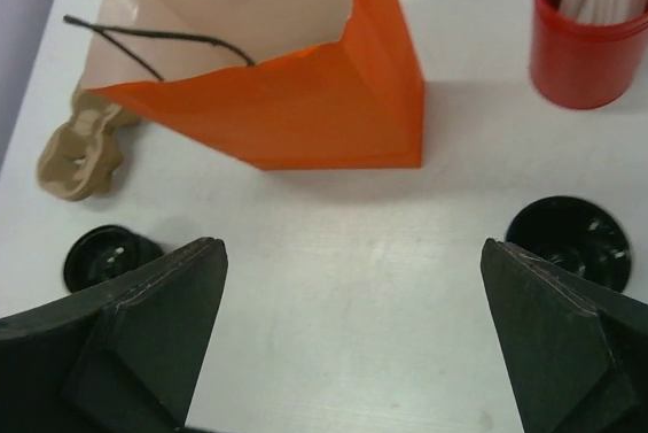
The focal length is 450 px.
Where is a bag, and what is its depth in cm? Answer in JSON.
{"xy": [299, 4], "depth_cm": 40.3}
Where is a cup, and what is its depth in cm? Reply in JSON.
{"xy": [584, 63], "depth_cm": 38.7}
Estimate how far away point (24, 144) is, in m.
0.729
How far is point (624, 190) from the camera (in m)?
0.436
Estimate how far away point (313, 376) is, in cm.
47.8
